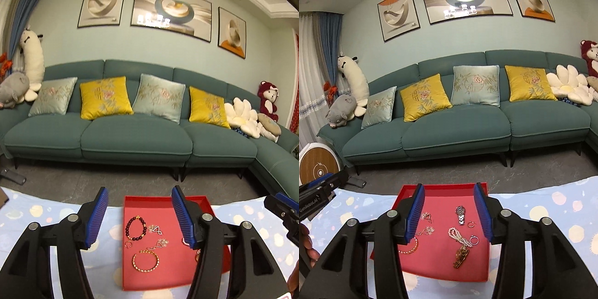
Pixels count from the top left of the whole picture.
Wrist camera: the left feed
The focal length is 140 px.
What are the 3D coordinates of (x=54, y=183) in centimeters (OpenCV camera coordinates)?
(-69.3, 24.4, 86.2)

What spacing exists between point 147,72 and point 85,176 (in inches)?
43.76

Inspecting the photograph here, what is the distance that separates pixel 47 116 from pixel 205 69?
5.581 ft

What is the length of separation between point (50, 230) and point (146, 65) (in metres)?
1.50

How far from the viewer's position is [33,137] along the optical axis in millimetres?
711

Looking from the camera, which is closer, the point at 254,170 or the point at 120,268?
the point at 120,268

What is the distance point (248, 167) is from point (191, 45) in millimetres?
1437

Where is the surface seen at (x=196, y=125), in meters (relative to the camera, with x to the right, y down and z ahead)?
(0.387, -0.195, 1.112)

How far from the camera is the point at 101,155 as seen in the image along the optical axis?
813 millimetres

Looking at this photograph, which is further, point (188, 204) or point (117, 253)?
point (117, 253)

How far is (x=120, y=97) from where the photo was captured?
1106 millimetres

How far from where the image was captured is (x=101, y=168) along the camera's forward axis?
1.10 meters

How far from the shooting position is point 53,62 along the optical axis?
1.13 metres

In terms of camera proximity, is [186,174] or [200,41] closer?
[186,174]

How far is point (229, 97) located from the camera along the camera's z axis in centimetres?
144.8

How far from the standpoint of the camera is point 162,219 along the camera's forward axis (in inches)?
13.90

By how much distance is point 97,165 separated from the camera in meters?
1.12
